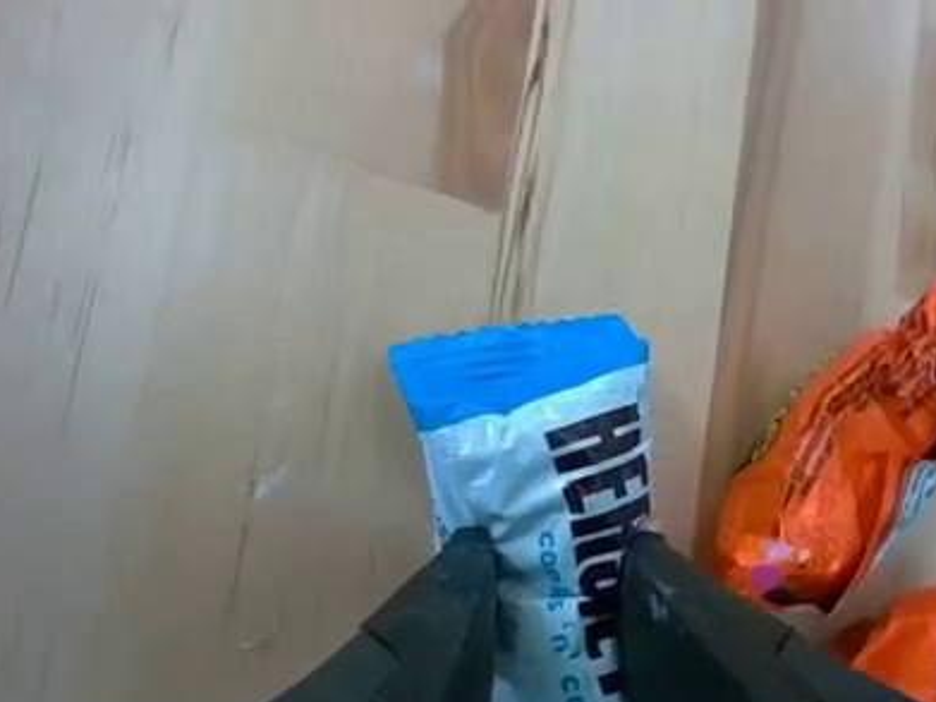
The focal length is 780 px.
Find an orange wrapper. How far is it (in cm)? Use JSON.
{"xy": [870, 422], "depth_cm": 12.5}
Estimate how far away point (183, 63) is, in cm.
9.8
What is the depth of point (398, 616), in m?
0.077
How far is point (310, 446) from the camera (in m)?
0.104
